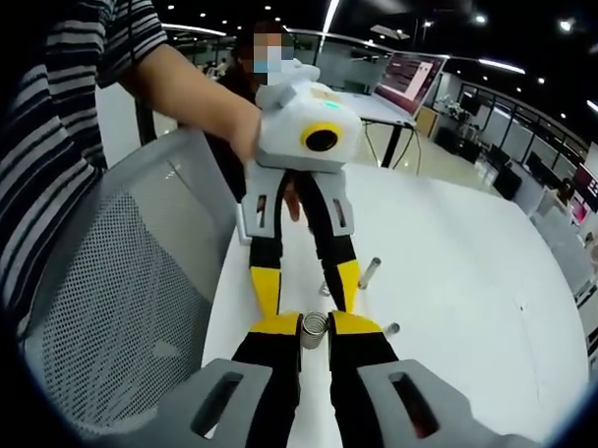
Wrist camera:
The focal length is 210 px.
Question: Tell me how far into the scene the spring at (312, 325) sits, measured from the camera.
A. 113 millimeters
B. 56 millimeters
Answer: A

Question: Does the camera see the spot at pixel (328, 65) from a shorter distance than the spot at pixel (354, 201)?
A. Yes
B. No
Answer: B

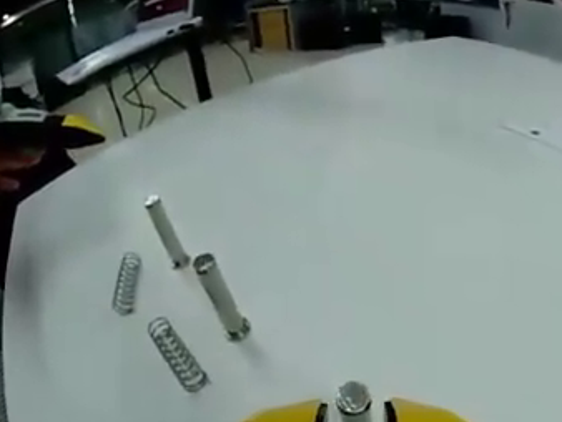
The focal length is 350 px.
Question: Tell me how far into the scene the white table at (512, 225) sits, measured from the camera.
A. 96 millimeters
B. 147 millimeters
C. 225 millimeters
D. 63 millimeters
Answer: C

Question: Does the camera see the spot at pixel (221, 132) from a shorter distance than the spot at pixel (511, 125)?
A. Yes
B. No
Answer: B

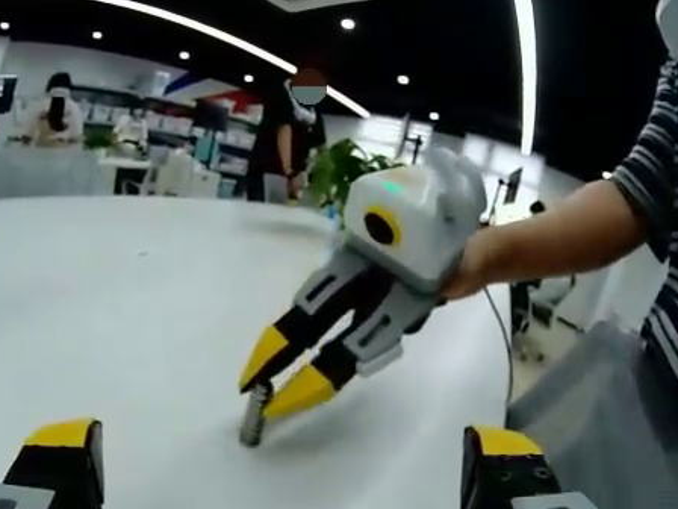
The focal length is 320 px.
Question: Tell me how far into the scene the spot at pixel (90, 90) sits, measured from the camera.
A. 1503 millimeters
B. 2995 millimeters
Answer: B

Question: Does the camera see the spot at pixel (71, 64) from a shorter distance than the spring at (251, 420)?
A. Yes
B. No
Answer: B

